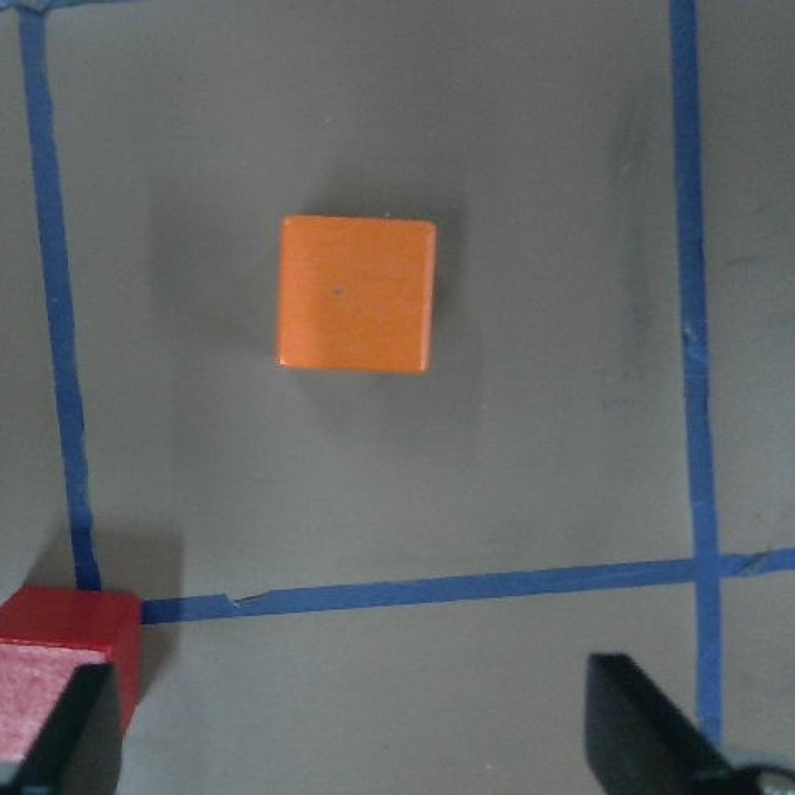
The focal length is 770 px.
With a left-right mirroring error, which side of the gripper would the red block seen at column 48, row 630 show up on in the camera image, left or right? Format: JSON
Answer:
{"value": "right"}
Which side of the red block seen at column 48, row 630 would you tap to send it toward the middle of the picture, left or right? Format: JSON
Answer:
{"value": "left"}
